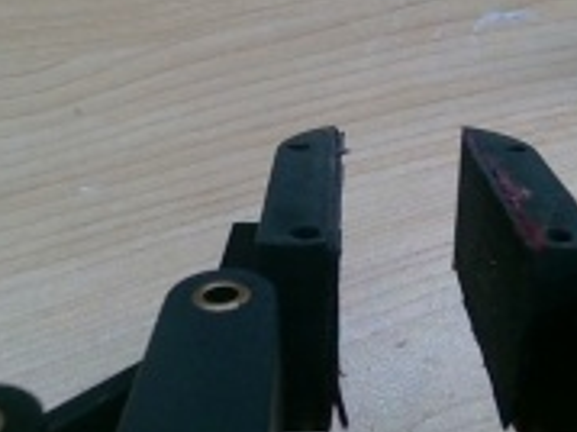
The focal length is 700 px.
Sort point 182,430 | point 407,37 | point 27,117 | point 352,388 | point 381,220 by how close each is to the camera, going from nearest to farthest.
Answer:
point 182,430
point 352,388
point 381,220
point 27,117
point 407,37

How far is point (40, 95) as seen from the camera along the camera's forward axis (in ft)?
0.673

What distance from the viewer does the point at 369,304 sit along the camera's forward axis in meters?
0.161

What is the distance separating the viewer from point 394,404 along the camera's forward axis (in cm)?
14.6

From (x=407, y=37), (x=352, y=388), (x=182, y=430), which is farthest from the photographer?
(x=407, y=37)

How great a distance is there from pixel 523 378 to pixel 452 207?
0.349ft

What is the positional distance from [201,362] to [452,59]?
0.602 feet

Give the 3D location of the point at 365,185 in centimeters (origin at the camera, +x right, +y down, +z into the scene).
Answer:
(2.1, -0.8, 18.6)

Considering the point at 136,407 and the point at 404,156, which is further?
the point at 404,156

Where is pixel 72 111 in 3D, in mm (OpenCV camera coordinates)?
(-61, -30, 201)

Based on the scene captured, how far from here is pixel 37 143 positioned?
0.192m

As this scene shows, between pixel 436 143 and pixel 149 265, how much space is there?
8.7 cm

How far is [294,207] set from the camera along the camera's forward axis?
0.271ft

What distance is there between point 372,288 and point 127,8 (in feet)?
0.442

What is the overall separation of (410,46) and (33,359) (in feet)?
0.485

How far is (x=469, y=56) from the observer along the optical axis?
225mm

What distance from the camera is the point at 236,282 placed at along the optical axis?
0.075m

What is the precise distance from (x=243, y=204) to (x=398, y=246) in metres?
0.040

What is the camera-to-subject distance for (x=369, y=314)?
160mm

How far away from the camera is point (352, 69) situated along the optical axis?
0.716 ft

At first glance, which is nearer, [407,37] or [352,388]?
[352,388]

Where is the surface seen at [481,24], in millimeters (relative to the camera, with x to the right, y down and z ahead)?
(69, -68, 239)

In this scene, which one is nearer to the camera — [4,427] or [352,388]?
[4,427]
